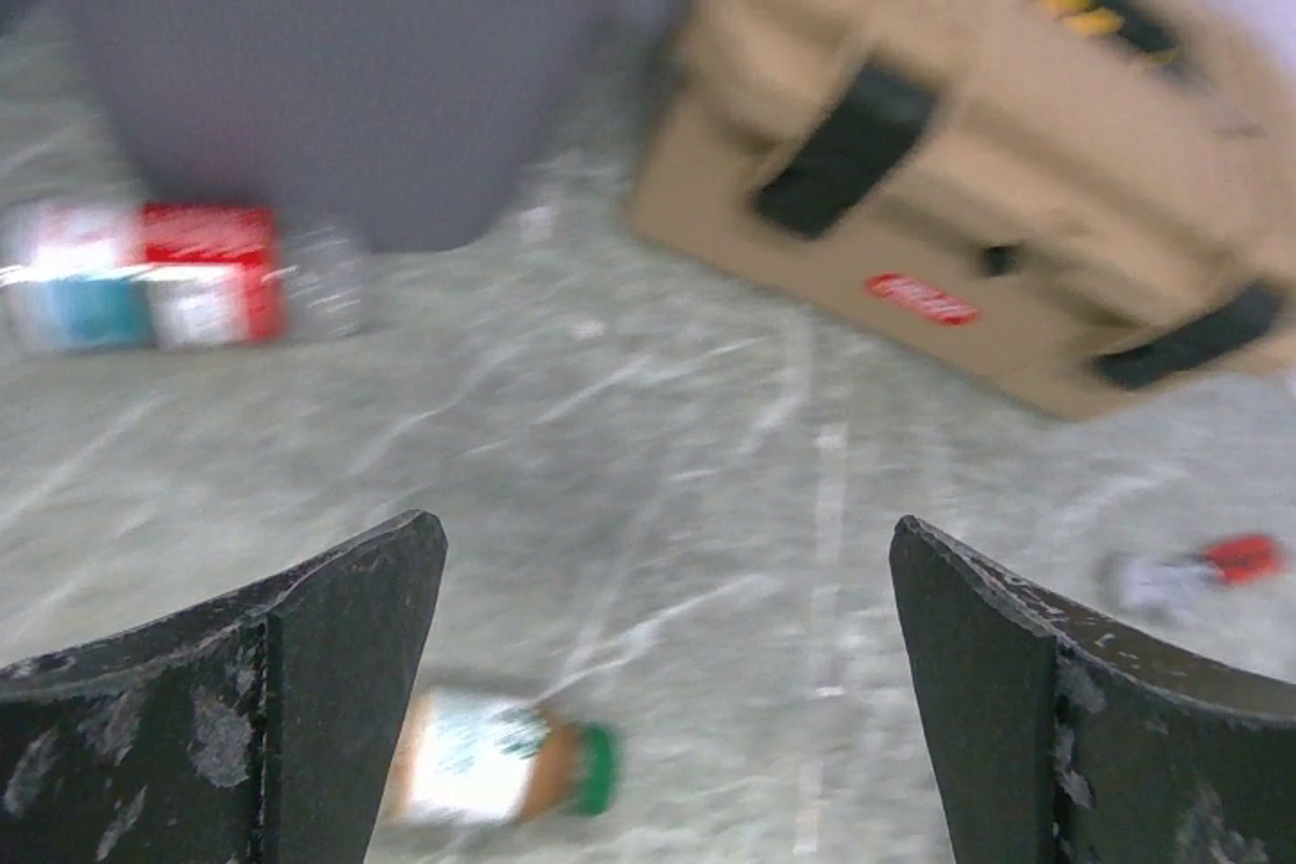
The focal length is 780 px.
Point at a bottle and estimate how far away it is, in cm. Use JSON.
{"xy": [171, 278], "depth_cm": 32.3}
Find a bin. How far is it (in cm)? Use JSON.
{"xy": [1003, 171], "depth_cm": 39.2}
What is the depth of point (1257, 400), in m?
0.783
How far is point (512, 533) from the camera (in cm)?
40.9
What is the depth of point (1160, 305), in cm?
44.1
